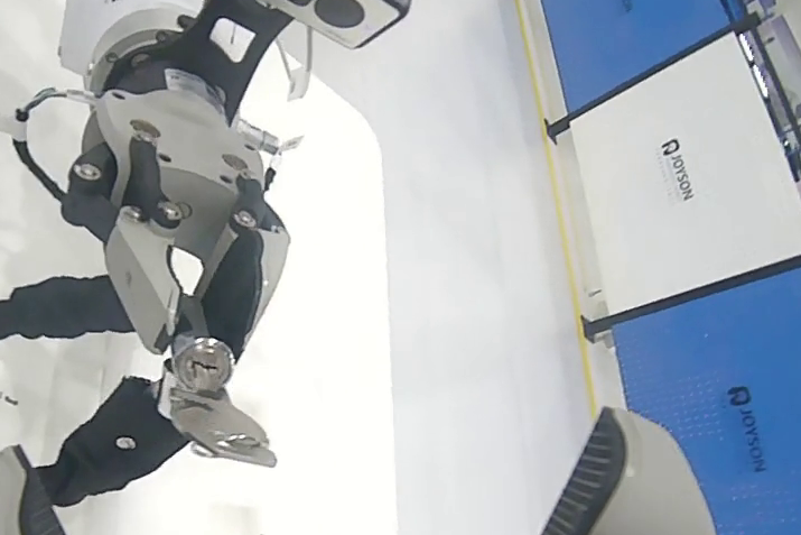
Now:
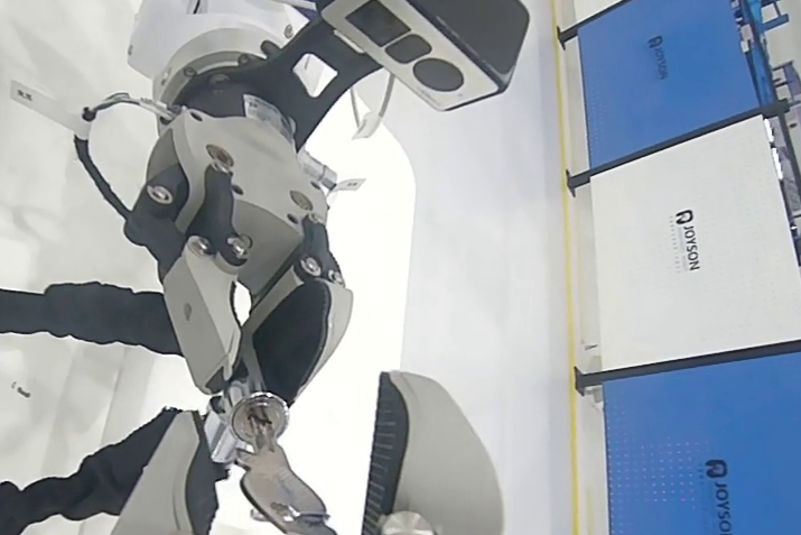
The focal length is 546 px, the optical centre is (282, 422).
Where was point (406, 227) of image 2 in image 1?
[377, 193]
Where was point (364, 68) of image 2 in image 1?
[278, 23]
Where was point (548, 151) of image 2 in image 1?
[523, 103]
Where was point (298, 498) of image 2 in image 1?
[237, 427]
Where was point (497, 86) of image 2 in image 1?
[398, 11]
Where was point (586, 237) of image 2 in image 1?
[573, 182]
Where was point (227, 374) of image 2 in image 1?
[171, 329]
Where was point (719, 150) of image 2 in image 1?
[696, 75]
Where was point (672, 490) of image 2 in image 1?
[698, 424]
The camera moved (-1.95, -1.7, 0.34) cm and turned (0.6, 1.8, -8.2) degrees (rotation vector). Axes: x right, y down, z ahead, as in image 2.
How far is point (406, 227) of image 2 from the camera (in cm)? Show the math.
Same point in image 1: (377, 193)
Lens distortion: small
With the camera's turn undone = (377, 193) rotated by (-0.6, -1.8, 8.2) degrees = (390, 215)
Parallax in x = 390 - 406 = -16 px
Pixels from centre = 390 - 282 = 108 px
Depth = (focal length · move right - pixels from centre · move ahead) / parallax = (546 · (-1.95) - 108 · 0.34) / (-16) = (-1064.7 - 36.72) / (-16) = -1101.42 / (-16) = 68.8 cm
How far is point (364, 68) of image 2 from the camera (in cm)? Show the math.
Same point in image 1: (278, 23)
Lens distortion: too large to triangulate
Estimated depth ≈ 22.9 cm
